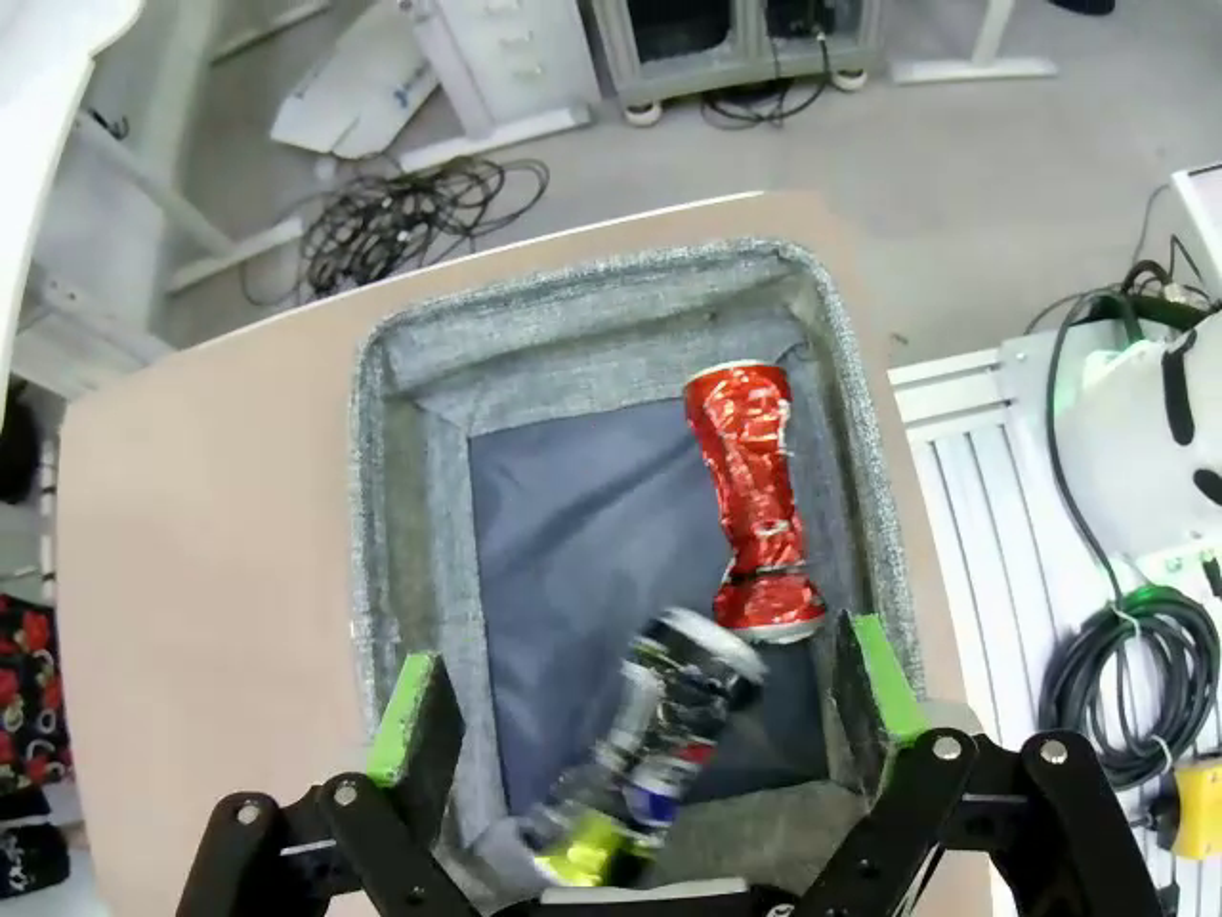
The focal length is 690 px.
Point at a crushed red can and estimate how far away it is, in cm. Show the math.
Pixel: (749, 497)
Opposite edges: (731, 363), (774, 640)
Size in the image = √((774 - 731)² + (640 - 363)²) = 280 px
Actual size ≈ 12.4 cm
Distance = focal length · actual size / size in the image = 690 · 12.4 / 280 = 30.6 cm
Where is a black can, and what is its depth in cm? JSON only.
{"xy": [659, 734], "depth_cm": 27.0}
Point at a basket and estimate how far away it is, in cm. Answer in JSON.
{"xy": [575, 316], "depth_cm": 32.3}
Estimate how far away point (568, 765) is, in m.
0.322
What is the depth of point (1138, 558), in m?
0.386
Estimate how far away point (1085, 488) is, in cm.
40.6
